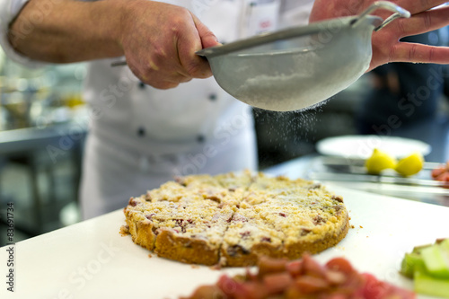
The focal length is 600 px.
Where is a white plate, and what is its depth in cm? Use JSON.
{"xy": [369, 145], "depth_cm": 131.5}
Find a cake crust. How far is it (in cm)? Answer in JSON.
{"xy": [237, 218], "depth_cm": 81.2}
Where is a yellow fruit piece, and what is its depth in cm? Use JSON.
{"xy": [379, 162], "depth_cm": 111.0}
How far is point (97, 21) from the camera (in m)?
0.915
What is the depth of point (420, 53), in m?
0.882
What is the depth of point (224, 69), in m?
0.769
